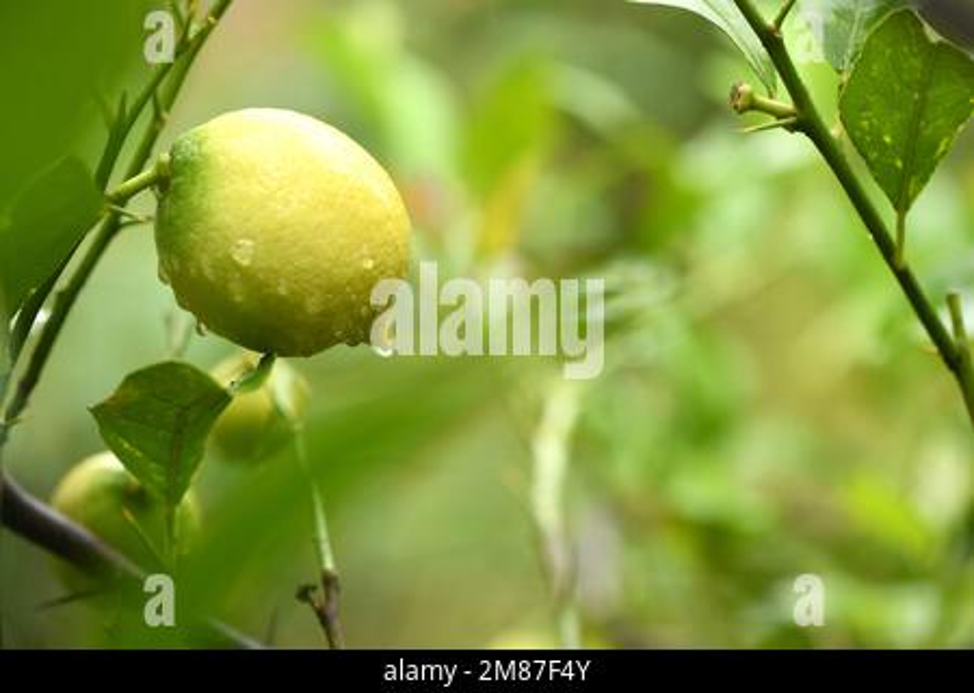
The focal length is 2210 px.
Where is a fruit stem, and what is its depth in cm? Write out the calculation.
Position in the image: (141, 182)
Edges: (109, 202), (167, 163)
Apparent size = √((167 - 109)² + (202 - 163)²) = 70 px
Real size ≈ 1.7 cm
Distance from the camera = focal length × real size / apparent size = 2210 × 1.7 / 70 = 53.7 cm
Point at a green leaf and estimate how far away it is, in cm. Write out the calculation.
Position in the image: (161, 425)
Edges: (148, 488), (176, 362)
Apparent size = √((176 - 148)² + (488 - 362)²) = 129 px
Real size ≈ 3.3 cm
Distance from the camera = focal length × real size / apparent size = 2210 × 3.3 / 129 = 56.5 cm
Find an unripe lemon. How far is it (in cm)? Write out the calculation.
Position in the image: (278, 230)
Edges: (174, 146), (373, 308)
Apparent size = √((373 - 174)² + (308 - 146)²) = 257 px
Real size ≈ 6.2 cm
Distance from the camera = focal length × real size / apparent size = 2210 × 6.2 / 257 = 53.3 cm
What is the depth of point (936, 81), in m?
0.612
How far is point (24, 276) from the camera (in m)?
0.527
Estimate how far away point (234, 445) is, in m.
0.683
